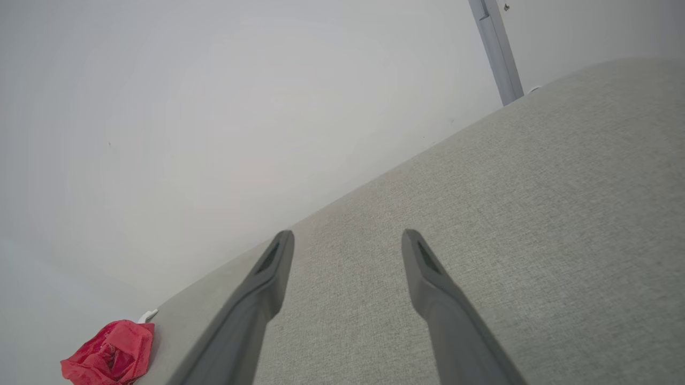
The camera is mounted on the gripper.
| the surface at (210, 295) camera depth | 18.4 inches |
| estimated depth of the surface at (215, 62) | 20.3 inches |
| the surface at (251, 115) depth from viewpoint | 22.2 inches |
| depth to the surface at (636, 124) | 9.1 inches |
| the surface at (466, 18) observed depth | 19.3 inches |
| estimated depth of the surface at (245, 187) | 25.3 inches |
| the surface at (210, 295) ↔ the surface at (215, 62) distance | 17.3 inches |
